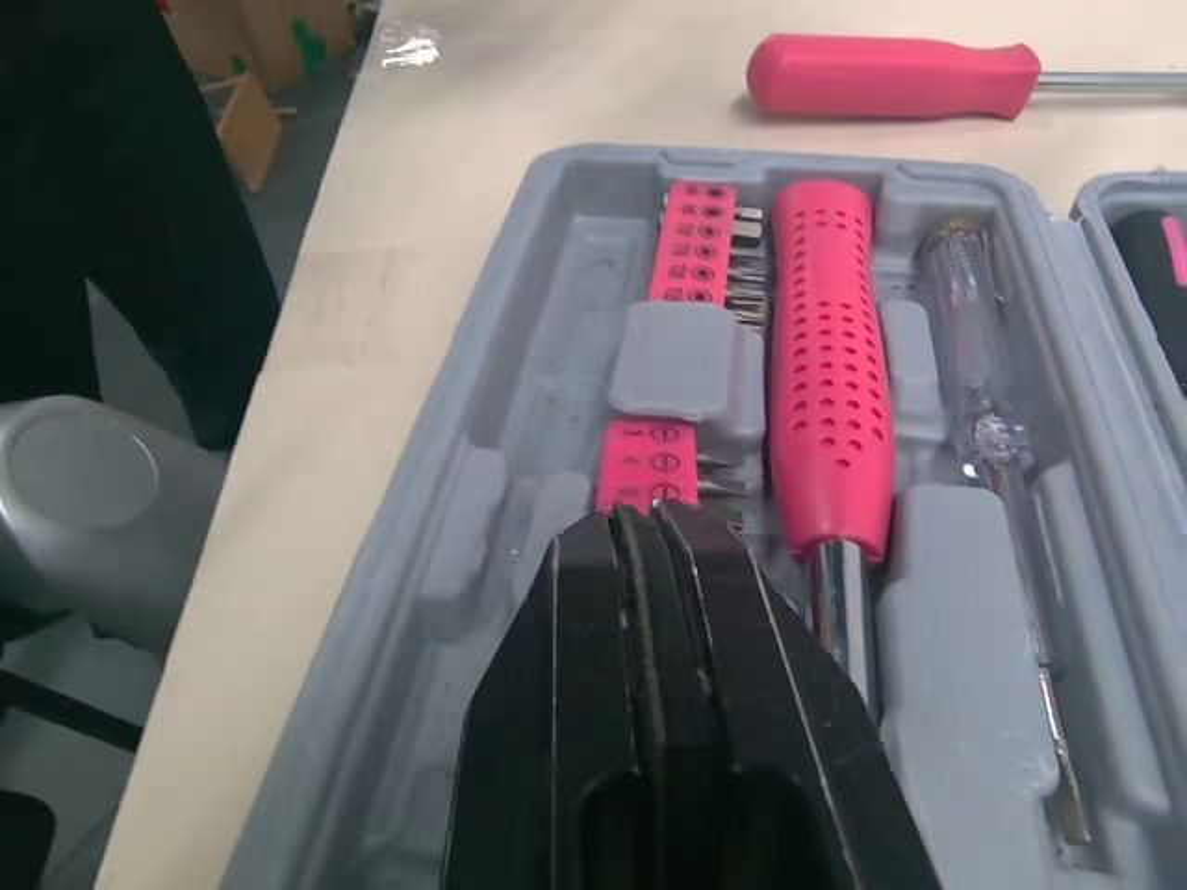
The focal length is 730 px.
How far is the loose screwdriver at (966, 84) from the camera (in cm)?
22.5
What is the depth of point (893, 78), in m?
0.230
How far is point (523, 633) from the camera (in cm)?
6.7
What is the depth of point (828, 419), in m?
0.131
